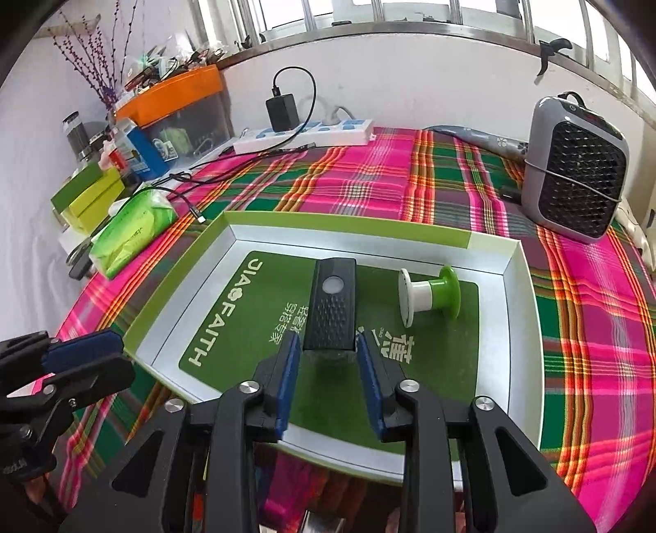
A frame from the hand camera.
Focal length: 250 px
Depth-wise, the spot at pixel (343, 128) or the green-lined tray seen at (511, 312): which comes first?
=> green-lined tray seen at (511, 312)
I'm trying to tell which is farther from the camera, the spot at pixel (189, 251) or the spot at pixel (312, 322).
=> spot at pixel (189, 251)
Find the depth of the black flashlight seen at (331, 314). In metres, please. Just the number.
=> 0.134
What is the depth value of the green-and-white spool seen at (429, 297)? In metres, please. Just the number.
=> 0.128
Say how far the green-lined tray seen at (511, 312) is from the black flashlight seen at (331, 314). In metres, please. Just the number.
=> 0.116
